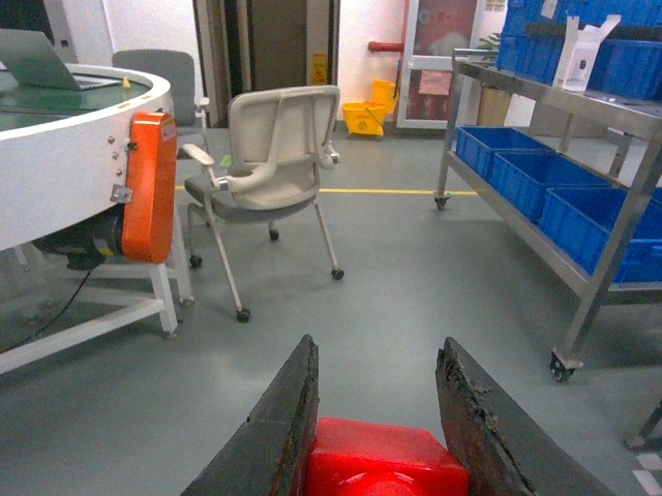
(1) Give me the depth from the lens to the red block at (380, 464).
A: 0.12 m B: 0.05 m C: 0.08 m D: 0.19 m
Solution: C: 0.08 m
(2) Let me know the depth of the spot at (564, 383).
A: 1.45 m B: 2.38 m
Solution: A: 1.45 m
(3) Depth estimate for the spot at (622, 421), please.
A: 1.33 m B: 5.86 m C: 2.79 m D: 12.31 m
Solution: A: 1.33 m
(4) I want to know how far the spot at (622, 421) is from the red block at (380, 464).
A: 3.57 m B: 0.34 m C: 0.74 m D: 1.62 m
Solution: D: 1.62 m
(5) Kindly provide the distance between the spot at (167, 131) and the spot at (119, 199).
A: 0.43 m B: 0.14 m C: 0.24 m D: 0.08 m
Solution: C: 0.24 m
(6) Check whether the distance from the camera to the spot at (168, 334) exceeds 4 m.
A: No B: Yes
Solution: A: No
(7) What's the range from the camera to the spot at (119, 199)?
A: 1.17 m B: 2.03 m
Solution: A: 1.17 m
